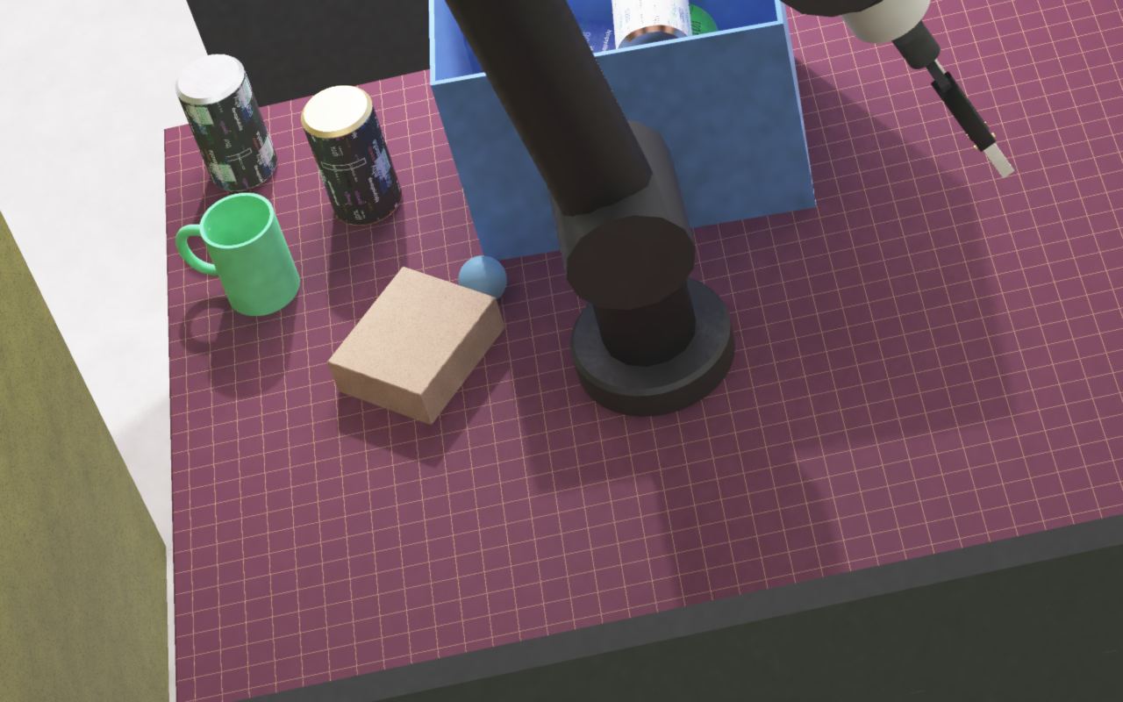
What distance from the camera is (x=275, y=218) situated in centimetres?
244.9

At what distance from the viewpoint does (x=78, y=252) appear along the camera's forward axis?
352.3 cm

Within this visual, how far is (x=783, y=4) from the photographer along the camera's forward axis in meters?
2.436

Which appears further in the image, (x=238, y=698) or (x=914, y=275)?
(x=914, y=275)

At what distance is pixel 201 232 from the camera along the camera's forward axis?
2.448 m

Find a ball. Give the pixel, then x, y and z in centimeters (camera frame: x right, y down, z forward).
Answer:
(483, 275), at (-6.8, -6.6, 241.7)

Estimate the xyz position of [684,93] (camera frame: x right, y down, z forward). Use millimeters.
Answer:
(105, -218, 2340)

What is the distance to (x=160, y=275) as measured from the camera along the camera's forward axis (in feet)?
11.366

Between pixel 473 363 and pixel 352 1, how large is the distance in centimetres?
78.7

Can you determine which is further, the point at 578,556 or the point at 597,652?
the point at 578,556

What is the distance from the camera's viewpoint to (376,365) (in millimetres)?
2367

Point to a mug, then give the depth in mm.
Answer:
(245, 254), 2434 mm

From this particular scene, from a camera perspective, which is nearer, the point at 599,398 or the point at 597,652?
the point at 597,652

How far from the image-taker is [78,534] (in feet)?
9.140

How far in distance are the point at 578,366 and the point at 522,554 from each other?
17.9 centimetres

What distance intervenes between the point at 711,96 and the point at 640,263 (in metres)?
0.216

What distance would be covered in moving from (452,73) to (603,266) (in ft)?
1.064

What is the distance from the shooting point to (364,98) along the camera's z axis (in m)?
2.475

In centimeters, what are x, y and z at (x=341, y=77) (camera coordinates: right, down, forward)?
(-25.0, -31.1, 313.4)
